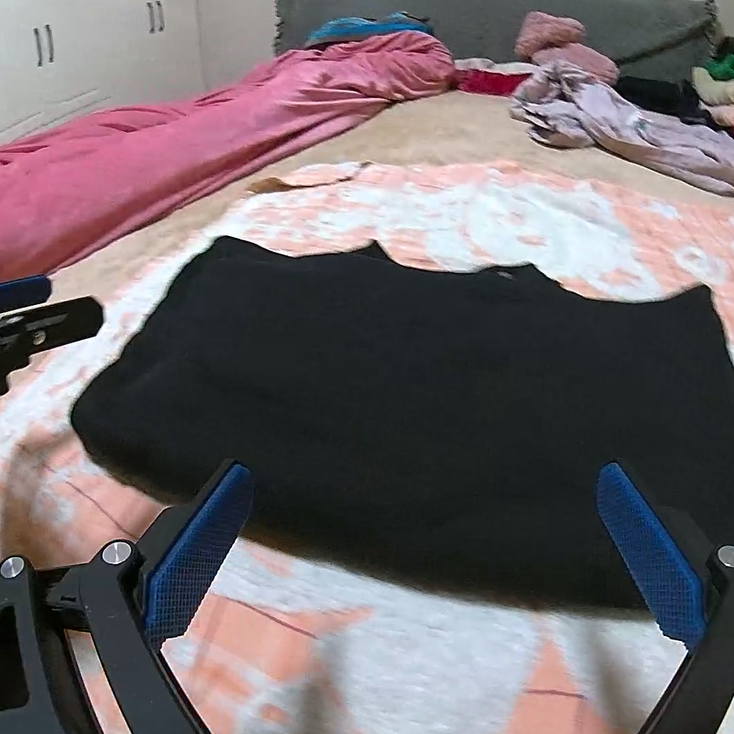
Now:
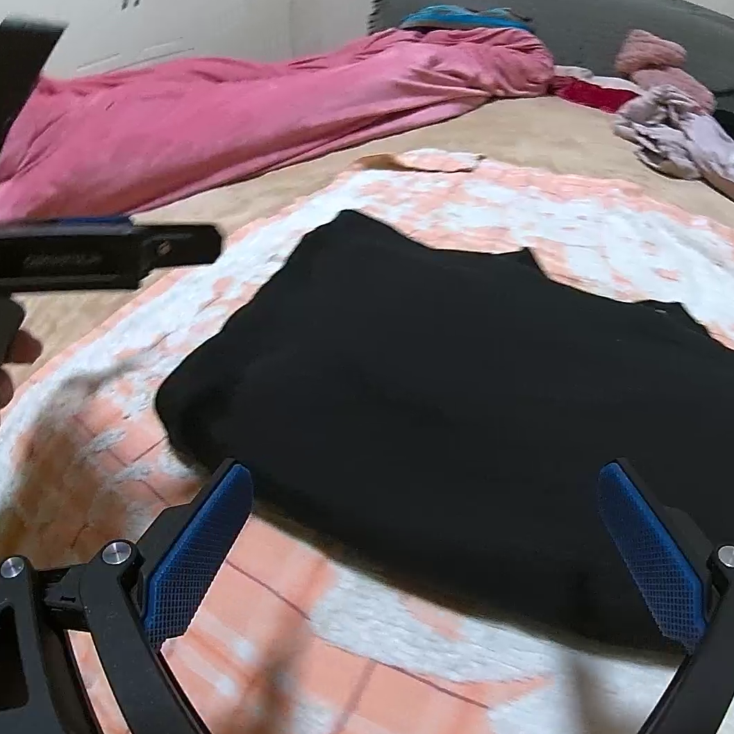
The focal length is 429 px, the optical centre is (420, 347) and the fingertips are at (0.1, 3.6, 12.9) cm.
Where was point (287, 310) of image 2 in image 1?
[170, 333]
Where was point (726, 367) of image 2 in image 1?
[582, 315]
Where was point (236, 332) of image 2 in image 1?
[131, 357]
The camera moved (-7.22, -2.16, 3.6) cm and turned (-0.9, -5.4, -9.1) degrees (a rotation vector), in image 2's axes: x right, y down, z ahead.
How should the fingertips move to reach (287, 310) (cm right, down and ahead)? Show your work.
In image 1: (170, 333)
Lens distortion: too large to triangulate
Estimated depth ≈ 26.2 cm
Right of the camera ≈ -8.5 cm
Down from the camera ≈ -2.4 cm
From the fingertips = (right, down, depth) - fingertips = (-8.5, -2.4, 26.2) - (0.1, 3.6, 12.9) = (-8.6, -6.0, 13.3) cm
Between the fingers? no
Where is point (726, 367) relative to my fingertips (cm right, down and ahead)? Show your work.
In image 1: (582, 315)
Lens distortion: too large to triangulate
Estimated depth ≈ 24.2 cm
Right of the camera ≈ 21.3 cm
Down from the camera ≈ 1.4 cm
From the fingertips = (right, down, depth) - fingertips = (21.3, 1.4, 24.2) - (0.1, 3.6, 12.9) = (21.2, -2.2, 11.3) cm
Between the fingers? no
